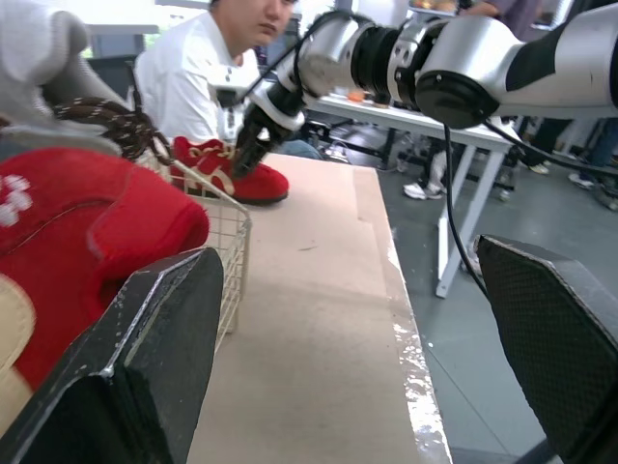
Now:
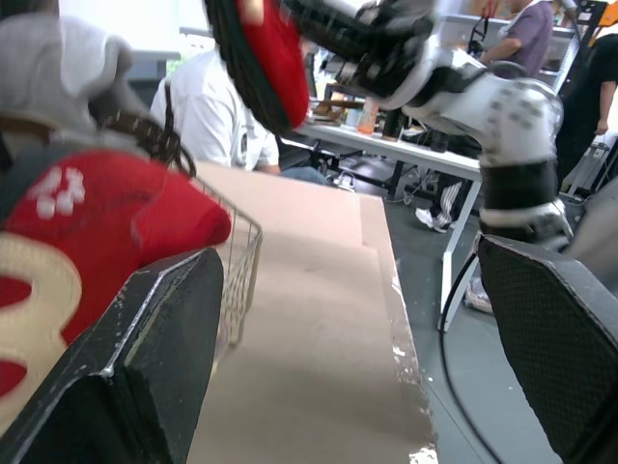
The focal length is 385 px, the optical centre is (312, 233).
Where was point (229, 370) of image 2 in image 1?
[226, 362]
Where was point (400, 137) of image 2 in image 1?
[391, 104]
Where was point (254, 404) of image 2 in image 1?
[254, 395]
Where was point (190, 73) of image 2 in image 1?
[168, 48]
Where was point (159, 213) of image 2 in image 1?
[122, 218]
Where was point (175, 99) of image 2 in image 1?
[153, 76]
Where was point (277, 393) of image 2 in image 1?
[277, 382]
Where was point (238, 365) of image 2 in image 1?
[235, 356]
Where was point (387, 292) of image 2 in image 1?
[385, 268]
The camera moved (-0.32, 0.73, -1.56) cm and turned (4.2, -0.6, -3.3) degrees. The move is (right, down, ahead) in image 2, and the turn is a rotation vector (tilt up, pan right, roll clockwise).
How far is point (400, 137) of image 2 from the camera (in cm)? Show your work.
Same point in image 1: (391, 104)
Lens distortion: small
With the camera's turn undone = (391, 104) rotated by (-4.2, 0.6, 3.3) degrees = (400, 139)
Shift in y = 139 - 137 = 2 px, too small to triangulate
Estimated depth ~ 154.1 cm
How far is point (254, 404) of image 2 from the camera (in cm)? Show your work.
Same point in image 1: (254, 395)
Lens distortion: small
With the camera's turn undone = (254, 395) rotated by (-4.2, 0.6, 3.3) degrees = (246, 425)
Shift in y = 425 - 404 = 21 px
Pixels from centre = 425 - 233 = 192 px
Depth = (focal length * move down - pixels from centre * move ahead) / shift = (385 * 0.73 - 192 * (-1.56)) / 21 = (281.05 - (-299.52)) / 21 = 580.57 / 21 = 27.6 cm
